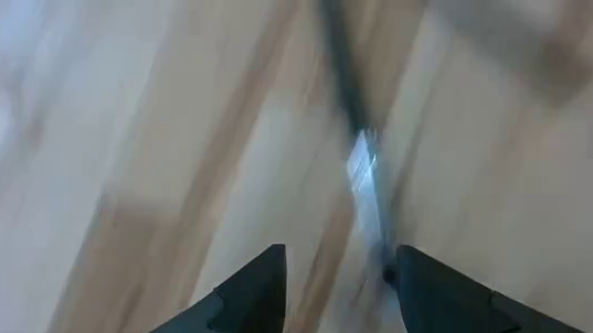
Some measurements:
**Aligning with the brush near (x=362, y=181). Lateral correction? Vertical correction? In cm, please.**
Right: 0.7cm, up: 2.0cm.

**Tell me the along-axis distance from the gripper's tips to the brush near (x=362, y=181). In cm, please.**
~2.2cm.

